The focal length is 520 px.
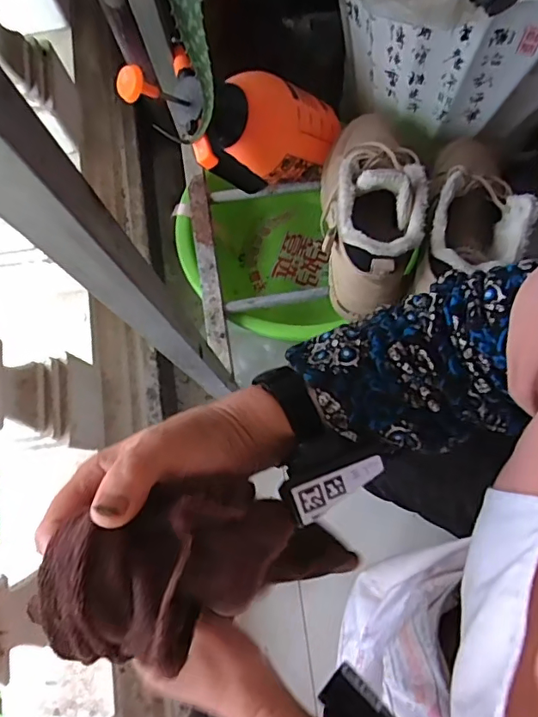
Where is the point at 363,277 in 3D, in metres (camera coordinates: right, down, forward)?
(0.103, -0.089, 0.567)

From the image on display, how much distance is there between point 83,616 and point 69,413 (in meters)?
0.33

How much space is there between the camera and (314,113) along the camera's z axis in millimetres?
665

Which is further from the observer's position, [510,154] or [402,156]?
[510,154]

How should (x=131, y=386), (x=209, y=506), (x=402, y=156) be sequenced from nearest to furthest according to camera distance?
(x=209, y=506)
(x=402, y=156)
(x=131, y=386)

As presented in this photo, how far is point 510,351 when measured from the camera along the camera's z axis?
307 millimetres

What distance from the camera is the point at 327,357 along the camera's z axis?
34.6 centimetres

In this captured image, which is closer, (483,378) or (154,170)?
(483,378)

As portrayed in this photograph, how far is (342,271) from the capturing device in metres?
0.59

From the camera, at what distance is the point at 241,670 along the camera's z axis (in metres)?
0.35

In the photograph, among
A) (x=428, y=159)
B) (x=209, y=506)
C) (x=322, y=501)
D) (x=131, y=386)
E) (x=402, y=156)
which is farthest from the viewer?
(x=428, y=159)

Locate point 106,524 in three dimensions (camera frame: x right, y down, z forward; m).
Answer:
(-0.074, 0.076, 0.237)

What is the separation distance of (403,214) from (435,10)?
0.18 meters

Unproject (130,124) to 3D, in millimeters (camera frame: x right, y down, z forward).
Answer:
(-210, -355, 781)

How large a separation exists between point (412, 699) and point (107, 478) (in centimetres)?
39.9

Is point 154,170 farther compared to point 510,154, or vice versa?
point 154,170

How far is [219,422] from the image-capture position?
1.066 ft

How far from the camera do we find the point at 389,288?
0.58 meters

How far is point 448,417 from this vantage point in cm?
34.5

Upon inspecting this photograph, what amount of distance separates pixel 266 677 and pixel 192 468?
0.18 metres

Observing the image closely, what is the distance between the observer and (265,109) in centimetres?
62.4

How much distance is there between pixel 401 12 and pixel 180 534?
19.02 inches

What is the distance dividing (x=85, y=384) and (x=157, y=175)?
0.43 meters
